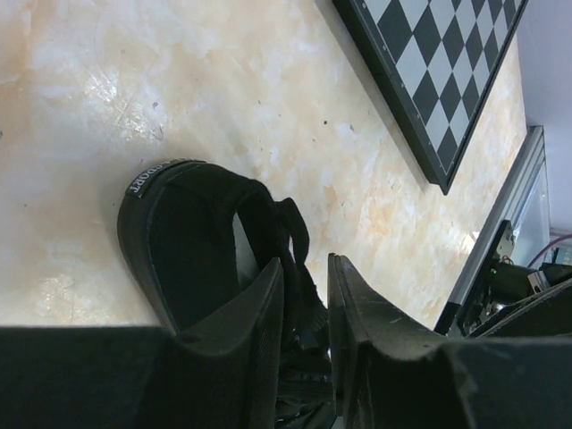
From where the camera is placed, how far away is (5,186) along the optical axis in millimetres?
159

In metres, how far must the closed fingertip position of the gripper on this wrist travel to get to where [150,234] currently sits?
0.072

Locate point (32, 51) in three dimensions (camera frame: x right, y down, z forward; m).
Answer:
(-0.100, -0.065, 0.158)

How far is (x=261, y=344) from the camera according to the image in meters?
0.082

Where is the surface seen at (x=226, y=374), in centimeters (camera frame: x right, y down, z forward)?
(-0.8, 2.1, 5.2)

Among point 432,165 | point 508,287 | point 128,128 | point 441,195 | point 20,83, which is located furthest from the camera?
point 508,287

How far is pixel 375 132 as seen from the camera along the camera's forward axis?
32.7 centimetres

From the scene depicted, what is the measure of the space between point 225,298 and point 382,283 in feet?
0.756

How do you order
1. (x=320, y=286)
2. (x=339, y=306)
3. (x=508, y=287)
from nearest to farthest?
(x=339, y=306) → (x=320, y=286) → (x=508, y=287)

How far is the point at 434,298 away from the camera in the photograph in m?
0.463

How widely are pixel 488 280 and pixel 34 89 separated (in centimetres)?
57.9

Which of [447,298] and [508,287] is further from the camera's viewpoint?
[508,287]

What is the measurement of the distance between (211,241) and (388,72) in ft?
0.675

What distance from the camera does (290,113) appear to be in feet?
0.844

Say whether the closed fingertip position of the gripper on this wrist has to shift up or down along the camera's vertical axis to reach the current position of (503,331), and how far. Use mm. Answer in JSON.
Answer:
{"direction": "down", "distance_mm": 34}

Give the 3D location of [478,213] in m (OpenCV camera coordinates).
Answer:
(0.271, -0.002, 0.525)

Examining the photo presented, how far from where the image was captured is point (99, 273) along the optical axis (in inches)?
7.45

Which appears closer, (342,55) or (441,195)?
(342,55)

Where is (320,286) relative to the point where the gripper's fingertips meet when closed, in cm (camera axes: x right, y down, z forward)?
(1.8, 3.8, 15.7)

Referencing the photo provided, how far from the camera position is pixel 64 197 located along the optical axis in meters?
0.174

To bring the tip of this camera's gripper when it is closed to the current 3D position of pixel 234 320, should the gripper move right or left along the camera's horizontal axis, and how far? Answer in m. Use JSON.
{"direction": "left", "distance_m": 0.021}

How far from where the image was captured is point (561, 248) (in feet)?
2.487

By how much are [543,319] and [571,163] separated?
695 millimetres

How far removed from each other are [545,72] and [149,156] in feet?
2.153

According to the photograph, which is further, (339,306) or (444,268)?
(444,268)

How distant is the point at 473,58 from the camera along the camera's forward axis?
0.390 metres

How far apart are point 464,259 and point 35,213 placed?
49.7 cm
